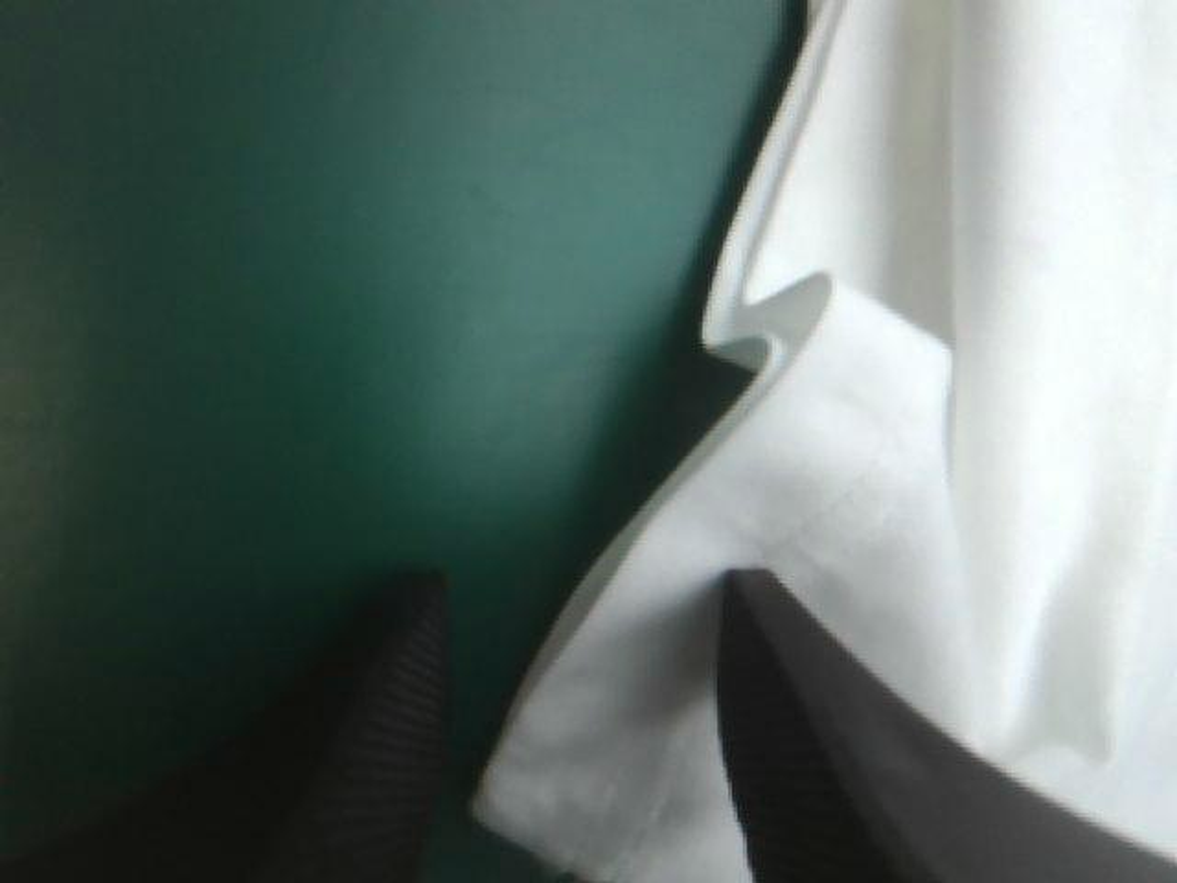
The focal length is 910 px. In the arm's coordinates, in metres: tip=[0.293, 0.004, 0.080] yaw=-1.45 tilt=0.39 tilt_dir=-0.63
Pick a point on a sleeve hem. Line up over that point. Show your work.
Sleeve hem: at (624, 738)
Spot straight below the gripper: (593, 635)
Error right in the picture ≈ 0.004 m
Error up in the picture ≈ -0.015 m
Picture right, in the arm's axes = (cos(yaw), sin(yaw)) = (cos(-1.45), sin(-1.45)) = (0.121, -0.993)
Picture up, in the arm's axes = (-sin(yaw), cos(yaw)) = (0.993, 0.121)
Move = error right * picture right + error up * picture up = 0.004 * (0.121, -0.993) + (-0.015) * (0.993, 0.121) = (-0.014, -0.006) m
Target = tip + move = (0.293, 0.004) + (-0.014, -0.006) = (0.279, -0.002) m
Length of the move = sqrt((-0.014)^2 + (-0.006)^2) = 0.015 m
Lined up to begin with (within 0.02 m)? 0.015 < 0.02, so yes
